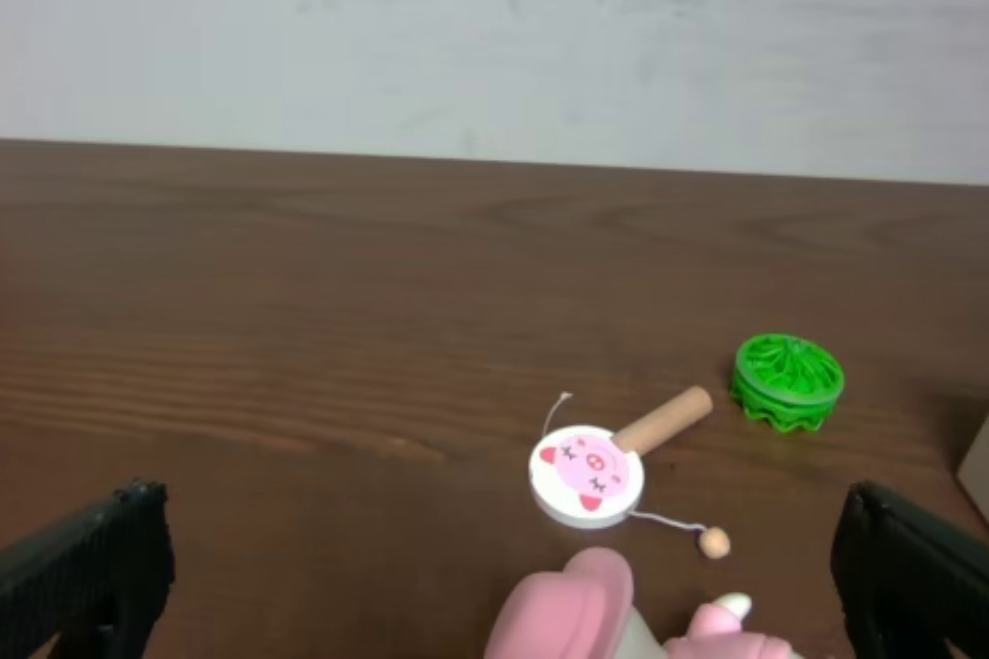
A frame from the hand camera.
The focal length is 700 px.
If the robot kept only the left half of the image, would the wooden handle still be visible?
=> No.
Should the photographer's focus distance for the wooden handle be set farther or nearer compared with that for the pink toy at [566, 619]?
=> Farther.
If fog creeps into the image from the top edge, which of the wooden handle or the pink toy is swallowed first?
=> The wooden handle.
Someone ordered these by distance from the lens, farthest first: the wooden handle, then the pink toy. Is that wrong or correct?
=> Correct.
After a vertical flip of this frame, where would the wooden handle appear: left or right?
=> Right.
